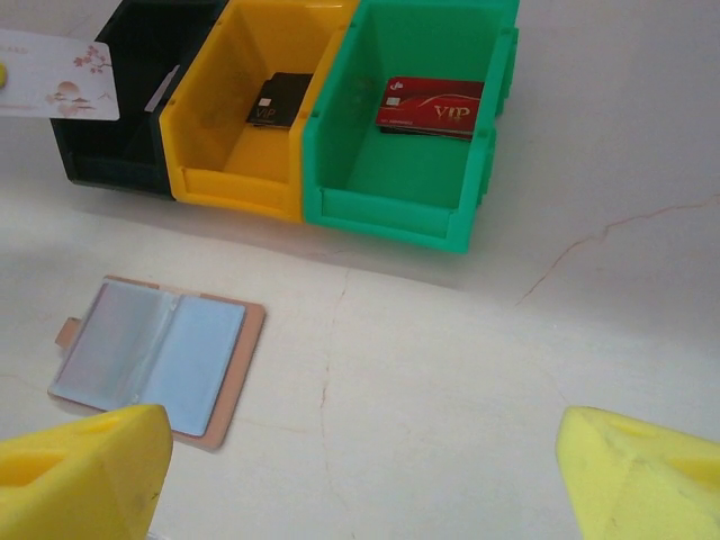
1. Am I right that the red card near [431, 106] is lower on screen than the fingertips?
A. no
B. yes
A
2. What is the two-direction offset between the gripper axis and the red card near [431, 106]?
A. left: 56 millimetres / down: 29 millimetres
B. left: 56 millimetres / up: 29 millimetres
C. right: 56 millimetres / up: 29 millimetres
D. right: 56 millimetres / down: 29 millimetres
C
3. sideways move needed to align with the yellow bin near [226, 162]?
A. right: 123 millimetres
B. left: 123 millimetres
B
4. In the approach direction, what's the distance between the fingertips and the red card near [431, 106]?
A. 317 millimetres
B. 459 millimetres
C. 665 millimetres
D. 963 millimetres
A
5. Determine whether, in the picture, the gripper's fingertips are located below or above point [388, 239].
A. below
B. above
A
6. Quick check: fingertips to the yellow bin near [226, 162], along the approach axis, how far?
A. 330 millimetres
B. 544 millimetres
A
